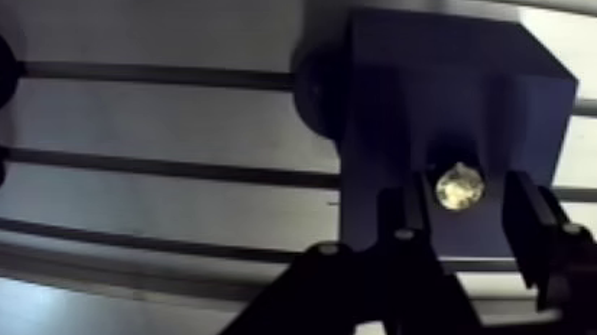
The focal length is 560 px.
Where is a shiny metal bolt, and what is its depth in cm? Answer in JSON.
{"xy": [460, 185], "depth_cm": 17.5}
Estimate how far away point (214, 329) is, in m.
0.299
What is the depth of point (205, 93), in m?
0.245
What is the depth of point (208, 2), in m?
0.225
